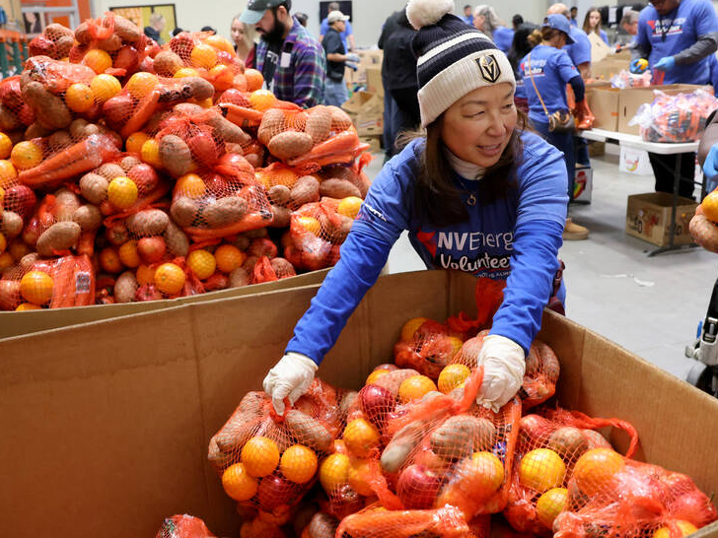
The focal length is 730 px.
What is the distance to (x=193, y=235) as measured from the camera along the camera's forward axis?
2308mm

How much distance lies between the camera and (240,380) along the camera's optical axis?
1.77 m

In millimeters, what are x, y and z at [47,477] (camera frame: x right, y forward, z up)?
(-688, 1572, -461)

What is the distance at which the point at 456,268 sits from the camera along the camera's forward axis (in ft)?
6.39

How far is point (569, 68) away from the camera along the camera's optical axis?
5963mm

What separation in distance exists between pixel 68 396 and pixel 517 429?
3.13ft

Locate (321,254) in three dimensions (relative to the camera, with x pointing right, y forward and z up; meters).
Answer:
(-0.12, 2.37, 0.04)

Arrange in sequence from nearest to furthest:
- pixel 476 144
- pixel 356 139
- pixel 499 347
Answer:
pixel 499 347 < pixel 476 144 < pixel 356 139

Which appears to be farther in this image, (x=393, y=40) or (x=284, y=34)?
(x=393, y=40)

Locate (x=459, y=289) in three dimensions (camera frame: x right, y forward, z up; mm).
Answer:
(261, 1933, -55)

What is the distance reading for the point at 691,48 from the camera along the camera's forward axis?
19.8 feet

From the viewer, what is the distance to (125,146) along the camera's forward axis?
98.3 inches

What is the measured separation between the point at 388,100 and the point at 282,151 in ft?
14.7

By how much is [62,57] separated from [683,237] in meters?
4.87

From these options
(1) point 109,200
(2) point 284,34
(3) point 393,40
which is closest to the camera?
(1) point 109,200

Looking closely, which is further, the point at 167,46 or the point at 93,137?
the point at 167,46

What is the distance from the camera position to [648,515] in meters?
1.16

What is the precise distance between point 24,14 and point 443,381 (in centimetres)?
1549

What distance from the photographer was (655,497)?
1.17 metres

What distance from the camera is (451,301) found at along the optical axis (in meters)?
1.95

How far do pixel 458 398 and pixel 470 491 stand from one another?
20 cm

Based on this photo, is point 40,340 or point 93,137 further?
point 93,137

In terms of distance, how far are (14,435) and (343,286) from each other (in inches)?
31.1
